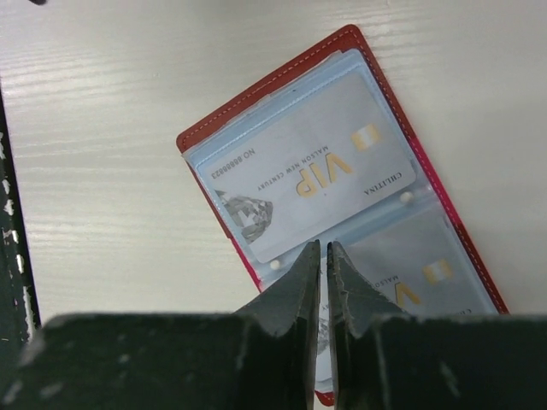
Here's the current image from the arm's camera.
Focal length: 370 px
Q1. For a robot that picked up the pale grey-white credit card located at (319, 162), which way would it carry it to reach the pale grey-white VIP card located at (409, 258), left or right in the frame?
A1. right

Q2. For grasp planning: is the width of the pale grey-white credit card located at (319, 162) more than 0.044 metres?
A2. yes

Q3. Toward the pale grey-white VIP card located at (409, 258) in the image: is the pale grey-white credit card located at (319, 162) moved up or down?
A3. down

